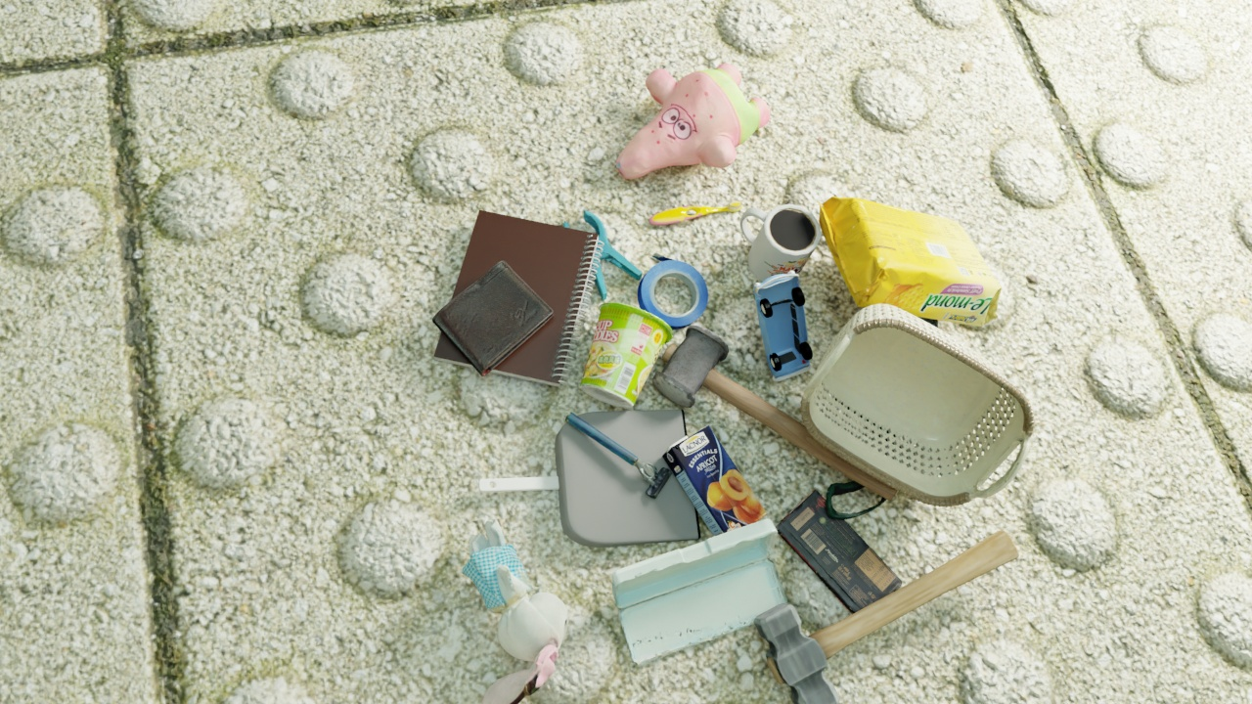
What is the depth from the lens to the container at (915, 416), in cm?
105.7
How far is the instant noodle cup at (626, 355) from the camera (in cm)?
110.9
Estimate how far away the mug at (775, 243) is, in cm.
119.1
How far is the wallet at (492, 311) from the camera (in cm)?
111.2
